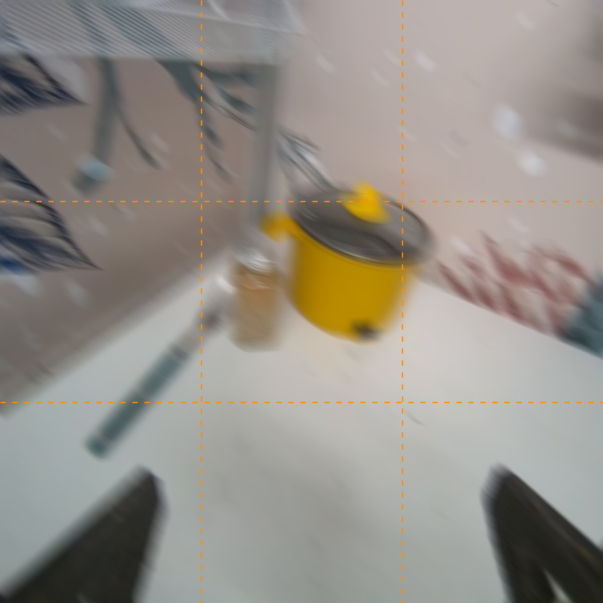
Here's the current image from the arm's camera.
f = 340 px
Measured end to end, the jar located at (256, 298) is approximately five inches.
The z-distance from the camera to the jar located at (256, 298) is fourteen inches.
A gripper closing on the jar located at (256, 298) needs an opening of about two inches.
